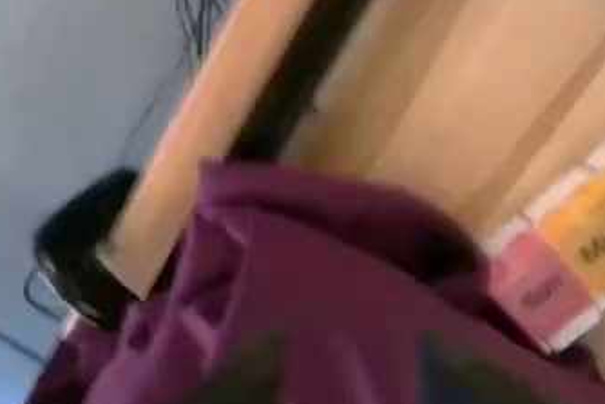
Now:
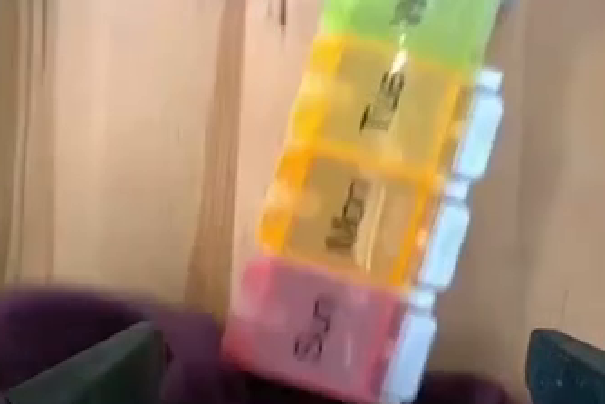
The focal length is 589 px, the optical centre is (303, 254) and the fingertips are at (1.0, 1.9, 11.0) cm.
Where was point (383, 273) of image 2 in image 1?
[596, 280]
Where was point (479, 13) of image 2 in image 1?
out of view
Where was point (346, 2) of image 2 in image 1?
out of view
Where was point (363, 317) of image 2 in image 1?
[568, 298]
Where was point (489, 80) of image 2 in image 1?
out of view
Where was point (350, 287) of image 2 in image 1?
[575, 279]
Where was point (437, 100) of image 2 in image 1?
out of view
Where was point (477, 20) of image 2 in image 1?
out of view
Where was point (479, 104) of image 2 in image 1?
out of view
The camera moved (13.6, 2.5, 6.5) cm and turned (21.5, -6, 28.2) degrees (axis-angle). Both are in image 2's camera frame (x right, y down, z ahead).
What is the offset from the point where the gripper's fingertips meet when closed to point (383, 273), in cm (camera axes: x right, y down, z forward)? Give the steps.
Match in image 1: (596, 280)
Lens distortion: small
Corrected for the turn = (596, 280) rotated by (-21.5, 6, -28.2) degrees = (721, 334)
Shift in x = 721 - 383 = 338 px
Pixels from centre = 721 - 303 = 418 px
Depth = (focal length × move right - pixels from centre × move ahead) / shift = (589 × 13.6 - 418 × 6.5) / 338 = (8010.4 - 2717) / 338 = 5293.4 / 338 = 15.7 cm
Right of the camera = (x - centre x) × depth / focal length = (383 - 303) × 15.7 / 589 = 2.1 cm
Down from the camera = (y - centre y) × depth / focal length = (273 - 254) × 15.7 / 589 = 0.5 cm
Offset = (right, down, depth) - fingertips = (2.1, 0.5, 15.7) - (1.0, 1.9, 11.0) = (1.1, -1.4, 4.7) cm
Between the fingers? no
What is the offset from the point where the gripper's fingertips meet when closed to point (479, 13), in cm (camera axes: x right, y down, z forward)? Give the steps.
Match in image 1: out of view, so can't triangulate
Depth by eye ≈ 15.3 cm
Right of the camera = (x - centre x) × depth / focal length = (479 - 303) × 15.3 / 589 = 4.6 cm
Down from the camera = (y - centre y) × depth / focal length = (13 - 254) × 15.3 / 589 = -6.3 cm
Offset = (right, down, depth) - fingertips = (4.6, -6.3, 15.3) - (1.0, 1.9, 11.0) = (3.6, -8.2, 4.3) cm
Between the fingers? no
